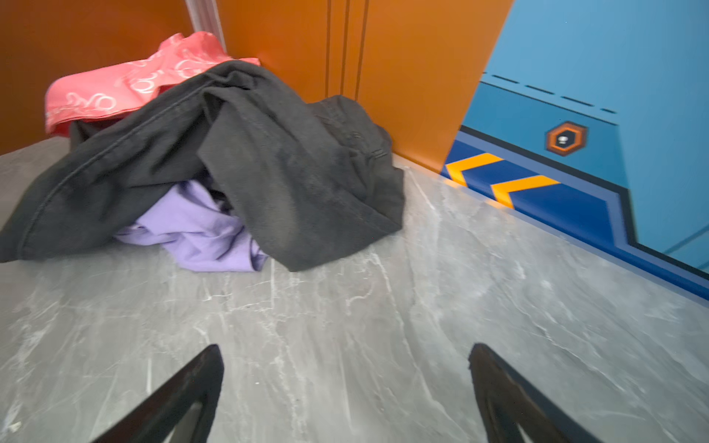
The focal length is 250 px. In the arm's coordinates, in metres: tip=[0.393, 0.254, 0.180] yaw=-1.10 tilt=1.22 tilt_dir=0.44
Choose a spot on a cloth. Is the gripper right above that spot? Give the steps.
Cloth: at (296, 160)
Spot straight below the gripper: (329, 418)
Offset right in the image ≈ -0.041 m
Offset up in the image ≈ 0.166 m
Image right, in the arm's axes = (cos(yaw), sin(yaw)) = (cos(-1.10), sin(-1.10)) = (0.454, -0.891)
Image up, in the arm's axes = (-sin(yaw), cos(yaw)) = (0.891, 0.454)
Move = offset right · image right + offset up · image up = -0.041 · (0.454, -0.891) + 0.166 · (0.891, 0.454) = (0.129, 0.112) m
Goal = tip + move = (0.393, 0.254) + (0.129, 0.112) = (0.522, 0.366) m
Length of the move = √(0.129² + 0.112²) = 0.171 m
Lined up (within 0.02 m)? 0.171 ≥ 0.02, so no
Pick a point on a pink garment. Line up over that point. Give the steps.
Pink garment: at (104, 93)
Spot straight below the gripper: (329, 418)
Offset right in the image ≈ -0.286 m
Offset up in the image ≈ 0.282 m
Image right, in the arm's axes = (cos(yaw), sin(yaw)) = (cos(-1.10), sin(-1.10)) = (0.454, -0.891)
Image up, in the arm's axes = (-sin(yaw), cos(yaw)) = (0.891, 0.454)
Move = offset right · image right + offset up · image up = -0.286 · (0.454, -0.891) + 0.282 · (0.891, 0.454) = (0.121, 0.383) m
Goal = tip + move = (0.393, 0.254) + (0.121, 0.383) = (0.514, 0.637) m
Length of the move = √(0.121² + 0.383²) = 0.402 m
Lined up before the move (within 0.02 m)? 0.402 ≥ 0.02, so no
